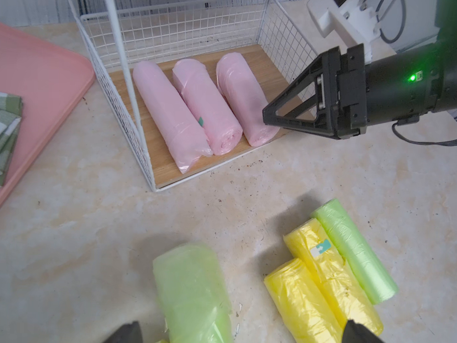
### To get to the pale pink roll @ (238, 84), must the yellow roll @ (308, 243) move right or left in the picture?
left

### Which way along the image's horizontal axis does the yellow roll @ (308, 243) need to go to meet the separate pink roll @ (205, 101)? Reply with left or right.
left

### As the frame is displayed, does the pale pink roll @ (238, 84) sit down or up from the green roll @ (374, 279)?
up

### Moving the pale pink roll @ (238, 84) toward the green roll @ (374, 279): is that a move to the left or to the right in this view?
right

